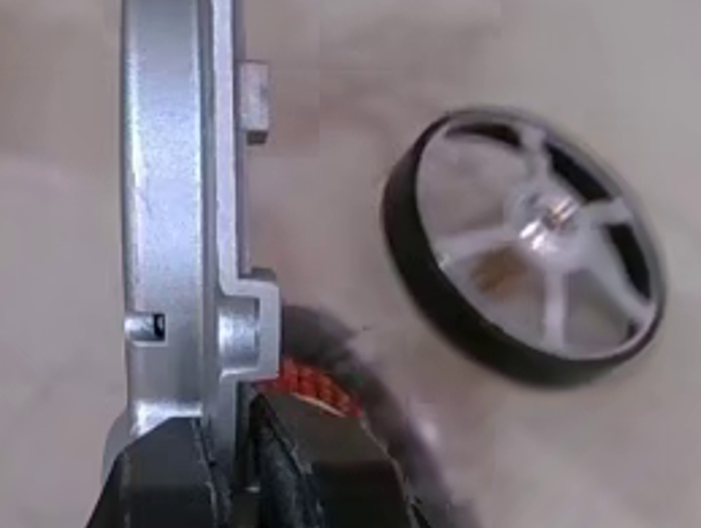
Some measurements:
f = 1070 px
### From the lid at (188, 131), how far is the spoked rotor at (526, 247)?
0.216m.

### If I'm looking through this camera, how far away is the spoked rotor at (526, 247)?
0.312m.

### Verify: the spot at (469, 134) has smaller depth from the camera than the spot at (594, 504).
No.

